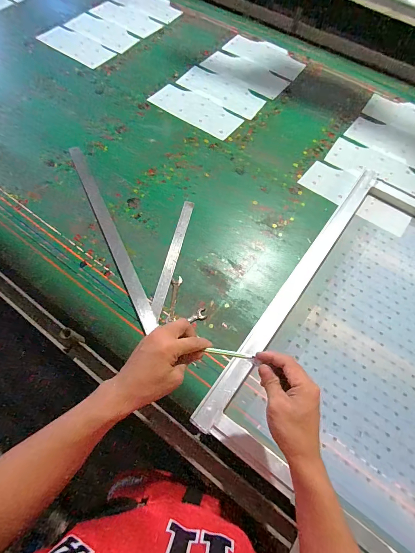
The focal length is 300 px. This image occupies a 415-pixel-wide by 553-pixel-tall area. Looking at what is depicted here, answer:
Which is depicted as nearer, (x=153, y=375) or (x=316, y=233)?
(x=153, y=375)

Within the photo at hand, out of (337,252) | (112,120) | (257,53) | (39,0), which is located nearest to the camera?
(337,252)

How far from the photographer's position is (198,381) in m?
0.565

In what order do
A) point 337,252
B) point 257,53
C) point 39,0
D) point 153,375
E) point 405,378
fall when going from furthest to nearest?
point 39,0 > point 257,53 > point 337,252 > point 405,378 > point 153,375

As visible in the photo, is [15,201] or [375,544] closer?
[375,544]

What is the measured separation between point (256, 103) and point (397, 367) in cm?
80.2

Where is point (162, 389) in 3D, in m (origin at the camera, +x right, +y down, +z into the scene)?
(-0.056, 0.141, 0.377)

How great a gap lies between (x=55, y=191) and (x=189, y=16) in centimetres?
87.0

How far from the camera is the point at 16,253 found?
70.6cm

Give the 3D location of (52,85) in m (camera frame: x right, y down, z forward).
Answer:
(-0.469, -0.576, 0.911)

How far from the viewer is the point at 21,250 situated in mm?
703

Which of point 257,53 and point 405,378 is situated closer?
point 405,378

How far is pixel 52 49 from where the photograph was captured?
995 millimetres

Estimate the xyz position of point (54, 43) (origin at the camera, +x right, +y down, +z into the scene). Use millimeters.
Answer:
(-517, -787, 1021)

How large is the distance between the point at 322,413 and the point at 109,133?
2.855ft

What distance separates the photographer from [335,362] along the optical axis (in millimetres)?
601

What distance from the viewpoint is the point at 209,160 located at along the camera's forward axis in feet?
2.690

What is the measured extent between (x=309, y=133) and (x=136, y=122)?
1.638 feet

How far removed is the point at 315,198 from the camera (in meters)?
0.777

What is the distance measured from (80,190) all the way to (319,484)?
77.2 cm

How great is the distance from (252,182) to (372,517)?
0.722 m

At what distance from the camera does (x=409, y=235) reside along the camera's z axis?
72.6cm

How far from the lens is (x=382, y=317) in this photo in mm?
643
